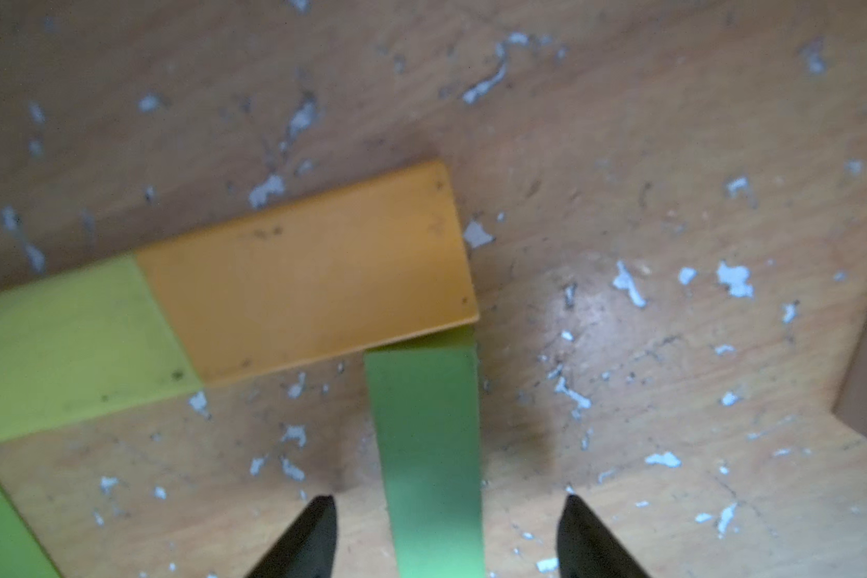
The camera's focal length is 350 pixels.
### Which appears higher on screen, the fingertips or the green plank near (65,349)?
The green plank near (65,349).

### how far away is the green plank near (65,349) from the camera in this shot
Approximately 73 millimetres.

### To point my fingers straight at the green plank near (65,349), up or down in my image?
Up.

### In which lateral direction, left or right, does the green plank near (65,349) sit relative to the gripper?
Left.

